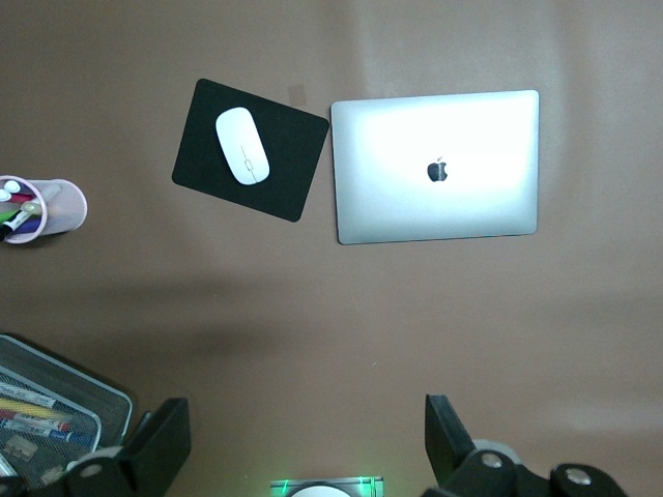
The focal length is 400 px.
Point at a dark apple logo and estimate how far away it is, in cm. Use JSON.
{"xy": [436, 170], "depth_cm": 59.9}
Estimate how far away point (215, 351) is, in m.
0.661
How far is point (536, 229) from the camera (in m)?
0.615
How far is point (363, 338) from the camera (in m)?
0.651
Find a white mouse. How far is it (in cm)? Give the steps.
Location: (238, 135)
Edge pixels: (229, 110), (255, 183)
Size in the image = √((255 − 229)² + (183 − 110)²) = 77 px
Actual size ≈ 11.2 cm
Depth = focal length × actual size / size in the image = 400 × 11.2 / 77 = 58.2 cm
